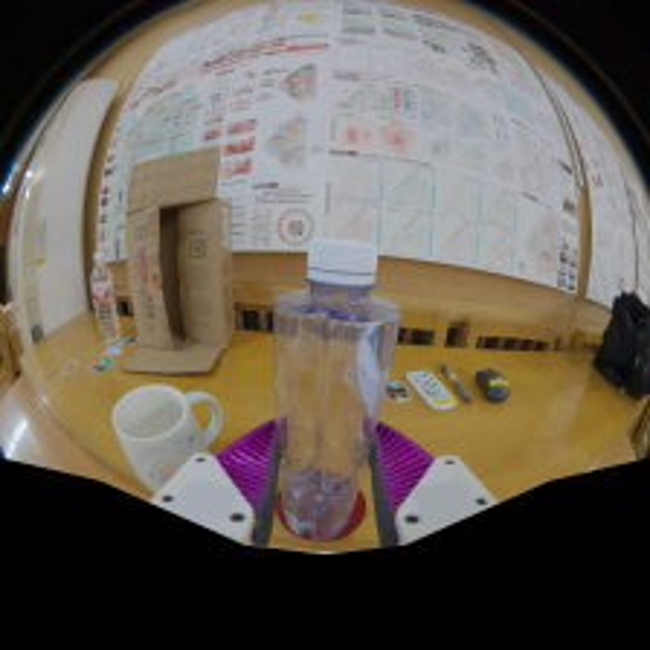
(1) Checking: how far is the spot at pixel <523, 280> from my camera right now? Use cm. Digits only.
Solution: 53.2
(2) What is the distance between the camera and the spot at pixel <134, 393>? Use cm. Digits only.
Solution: 18.9
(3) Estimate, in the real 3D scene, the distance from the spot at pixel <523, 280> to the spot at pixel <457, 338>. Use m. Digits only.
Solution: 0.268
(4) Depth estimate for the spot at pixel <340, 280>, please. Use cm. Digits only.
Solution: 10.6
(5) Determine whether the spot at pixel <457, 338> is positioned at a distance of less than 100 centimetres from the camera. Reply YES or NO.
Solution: YES
